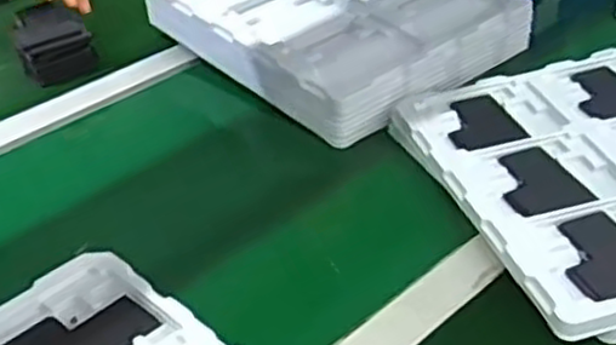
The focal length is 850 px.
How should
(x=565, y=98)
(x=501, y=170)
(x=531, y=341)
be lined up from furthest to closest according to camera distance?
(x=565, y=98) > (x=501, y=170) > (x=531, y=341)

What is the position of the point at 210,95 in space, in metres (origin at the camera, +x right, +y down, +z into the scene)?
(-0.109, -0.087, 0.970)

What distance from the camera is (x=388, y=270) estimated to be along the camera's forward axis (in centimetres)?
95.4

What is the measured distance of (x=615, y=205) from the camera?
0.652m

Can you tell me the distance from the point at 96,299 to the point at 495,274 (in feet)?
0.954

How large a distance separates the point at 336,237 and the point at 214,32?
27.6 cm

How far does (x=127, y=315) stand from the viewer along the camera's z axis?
61.4 centimetres

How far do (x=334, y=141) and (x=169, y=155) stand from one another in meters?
0.316

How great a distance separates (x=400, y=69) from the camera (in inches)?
31.36

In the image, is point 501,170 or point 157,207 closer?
point 501,170

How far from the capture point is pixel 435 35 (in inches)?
33.18

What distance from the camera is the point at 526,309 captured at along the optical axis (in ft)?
1.912

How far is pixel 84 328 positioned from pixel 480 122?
0.388 metres

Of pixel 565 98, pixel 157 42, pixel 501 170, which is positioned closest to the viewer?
pixel 501 170

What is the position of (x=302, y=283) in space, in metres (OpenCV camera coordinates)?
(-0.006, 0.137, 1.044)

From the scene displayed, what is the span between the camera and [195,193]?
1.057 meters

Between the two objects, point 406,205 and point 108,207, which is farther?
point 108,207

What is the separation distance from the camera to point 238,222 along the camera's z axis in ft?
3.436

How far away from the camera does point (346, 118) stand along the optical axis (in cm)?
77.0

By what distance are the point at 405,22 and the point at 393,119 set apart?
12.8 cm

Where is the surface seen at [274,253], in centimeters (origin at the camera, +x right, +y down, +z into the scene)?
(-4.0, 10.0, 104.4)

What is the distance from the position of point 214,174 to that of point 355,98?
31.2 centimetres

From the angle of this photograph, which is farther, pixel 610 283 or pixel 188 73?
pixel 188 73
